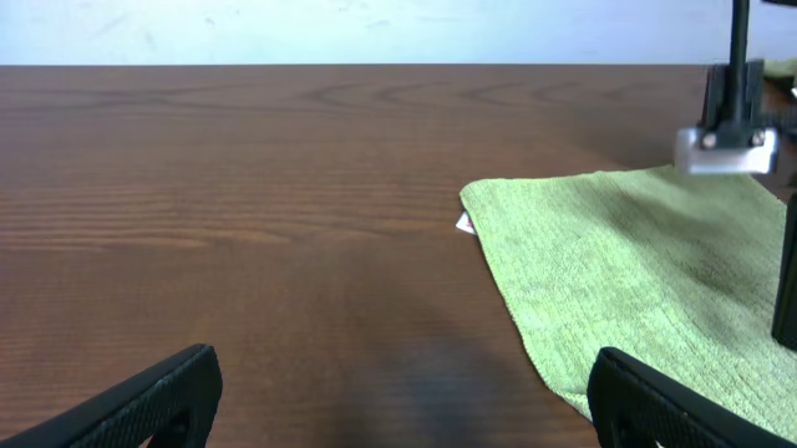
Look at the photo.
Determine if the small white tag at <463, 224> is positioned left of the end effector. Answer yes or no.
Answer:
no
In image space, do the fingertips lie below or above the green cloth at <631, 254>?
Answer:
The fingertips appear below the green cloth at <631, 254> in the picture.
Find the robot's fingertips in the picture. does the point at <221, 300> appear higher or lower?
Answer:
The point at <221, 300> is higher in the picture.
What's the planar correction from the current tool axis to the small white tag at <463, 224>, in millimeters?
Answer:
You'd move 53mm to the right and 78mm down.
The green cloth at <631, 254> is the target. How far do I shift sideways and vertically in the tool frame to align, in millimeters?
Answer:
You'd move 186mm to the right and 92mm down.
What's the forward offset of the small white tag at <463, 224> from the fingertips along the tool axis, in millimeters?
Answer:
Around 236mm to go.
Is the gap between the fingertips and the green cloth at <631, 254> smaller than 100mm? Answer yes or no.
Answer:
no
